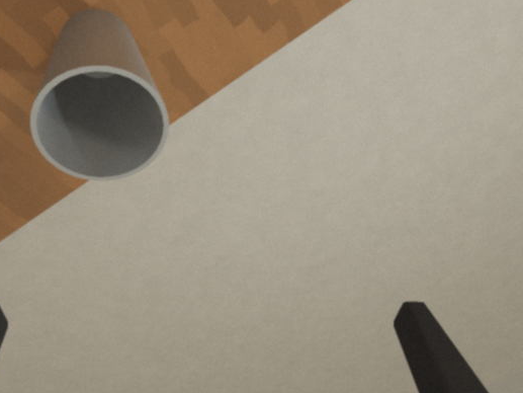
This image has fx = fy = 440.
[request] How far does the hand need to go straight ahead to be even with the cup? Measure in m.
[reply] 0.205 m
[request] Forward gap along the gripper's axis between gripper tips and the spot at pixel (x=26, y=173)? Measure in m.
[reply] 0.230 m
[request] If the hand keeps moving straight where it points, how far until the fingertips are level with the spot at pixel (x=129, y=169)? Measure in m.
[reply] 0.142 m
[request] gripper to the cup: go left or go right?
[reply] left
